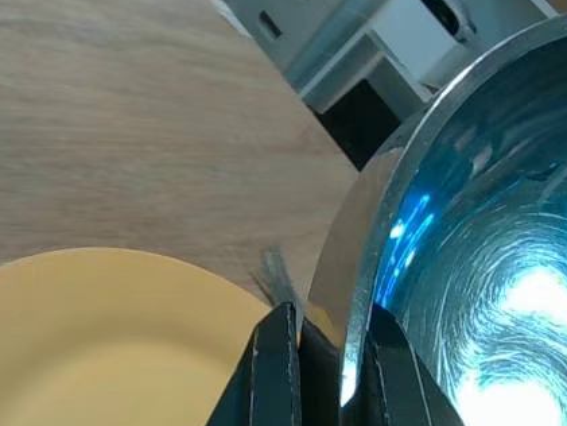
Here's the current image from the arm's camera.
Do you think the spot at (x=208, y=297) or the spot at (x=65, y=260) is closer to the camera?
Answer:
spot at (x=65, y=260)
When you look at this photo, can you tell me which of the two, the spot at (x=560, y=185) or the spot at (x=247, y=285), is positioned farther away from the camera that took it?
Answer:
spot at (x=247, y=285)
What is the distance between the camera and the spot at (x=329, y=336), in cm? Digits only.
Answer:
8.0
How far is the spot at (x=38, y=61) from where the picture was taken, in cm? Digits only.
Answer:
30.9
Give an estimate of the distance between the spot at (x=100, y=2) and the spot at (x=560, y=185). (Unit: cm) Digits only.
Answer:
36.5
